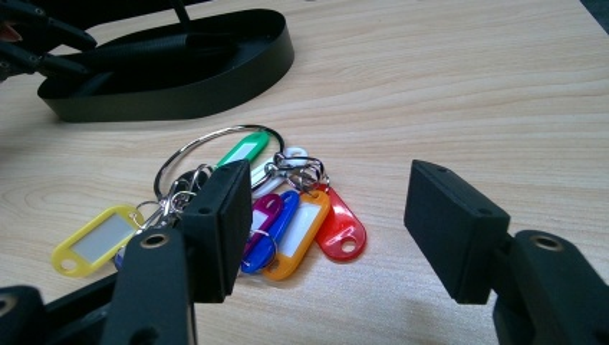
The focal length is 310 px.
Prompt: What's the camera's distance to the spot at (463, 217)?
(A) 7.3 centimetres
(B) 11.7 centimetres
Response: A

Prompt: Is it the spot at (558, 219) or the spot at (438, 86) that's farther from the camera?
(A) the spot at (438, 86)
(B) the spot at (558, 219)
Response: A

Prompt: I want to know how far the spot at (124, 114) is from the camera.
(A) 125.7 centimetres
(B) 13.4 centimetres
(C) 59.6 centimetres
(D) 28.3 centimetres
Response: D

Prompt: the depth at the spot at (440, 55)?
(A) 15.1 centimetres
(B) 59.7 centimetres
(C) 23.9 centimetres
(D) 37.8 centimetres
Response: C

Prompt: What is the depth value of the spot at (414, 122)?
(A) 8.8 centimetres
(B) 19.1 centimetres
Response: B

